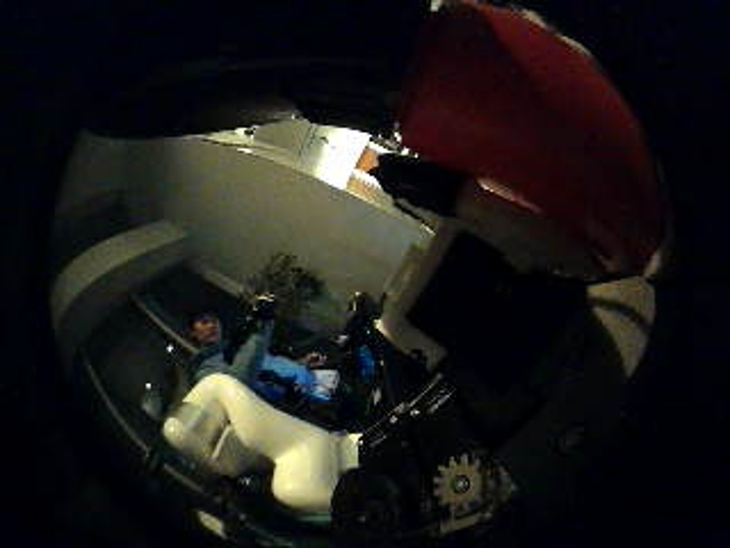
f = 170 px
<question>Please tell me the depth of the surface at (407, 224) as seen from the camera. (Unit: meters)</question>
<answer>1.80m</answer>
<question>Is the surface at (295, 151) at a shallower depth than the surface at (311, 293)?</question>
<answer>no</answer>
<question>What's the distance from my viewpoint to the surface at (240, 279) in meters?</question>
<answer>2.06m</answer>
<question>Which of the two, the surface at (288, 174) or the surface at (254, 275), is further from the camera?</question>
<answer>the surface at (254, 275)</answer>
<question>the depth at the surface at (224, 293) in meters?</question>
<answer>2.09m</answer>
